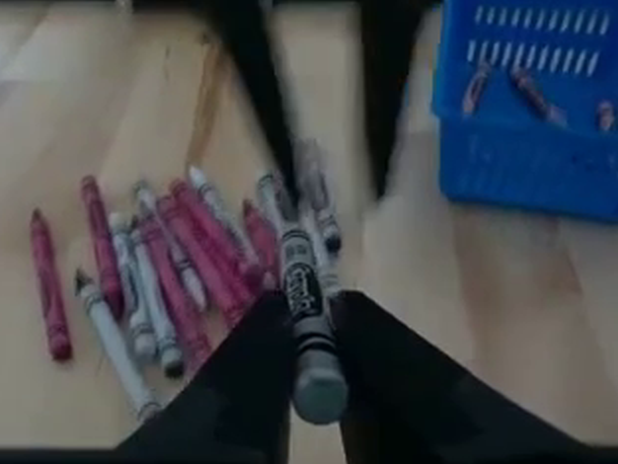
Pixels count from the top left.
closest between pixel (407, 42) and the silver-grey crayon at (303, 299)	the silver-grey crayon at (303, 299)
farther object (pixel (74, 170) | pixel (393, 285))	pixel (74, 170)
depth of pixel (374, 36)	13 centimetres
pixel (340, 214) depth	31 centimetres
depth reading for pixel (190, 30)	45 centimetres
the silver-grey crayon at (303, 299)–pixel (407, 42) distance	6 centimetres
